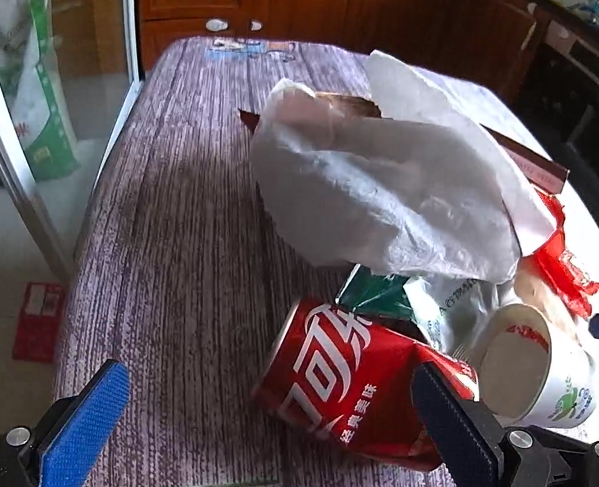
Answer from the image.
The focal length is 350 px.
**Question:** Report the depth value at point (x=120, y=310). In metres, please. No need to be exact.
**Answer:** 0.17 m

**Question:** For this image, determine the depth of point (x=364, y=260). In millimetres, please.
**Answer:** 140 mm

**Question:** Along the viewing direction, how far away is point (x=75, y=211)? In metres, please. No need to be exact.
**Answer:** 0.80 m

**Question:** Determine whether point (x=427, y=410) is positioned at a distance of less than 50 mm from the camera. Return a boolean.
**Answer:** false

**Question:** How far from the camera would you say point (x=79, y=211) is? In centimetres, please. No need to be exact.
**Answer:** 80 cm

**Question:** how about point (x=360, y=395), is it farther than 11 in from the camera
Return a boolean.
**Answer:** false

